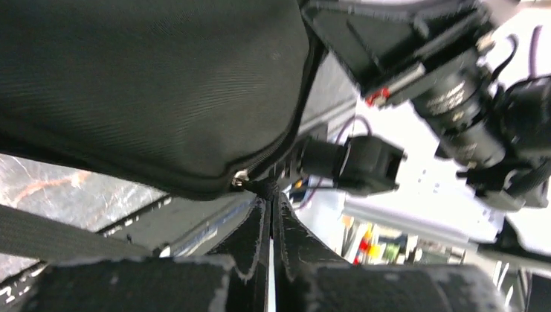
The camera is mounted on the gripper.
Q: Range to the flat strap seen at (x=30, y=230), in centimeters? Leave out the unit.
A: 19.2
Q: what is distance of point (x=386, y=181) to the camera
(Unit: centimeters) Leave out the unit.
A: 44.2
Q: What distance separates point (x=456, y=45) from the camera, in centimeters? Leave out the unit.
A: 22.9
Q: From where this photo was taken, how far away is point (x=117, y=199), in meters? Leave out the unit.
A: 0.245
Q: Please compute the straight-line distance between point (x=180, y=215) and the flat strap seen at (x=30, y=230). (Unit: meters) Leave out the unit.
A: 0.130
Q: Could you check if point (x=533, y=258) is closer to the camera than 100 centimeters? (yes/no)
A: Yes.
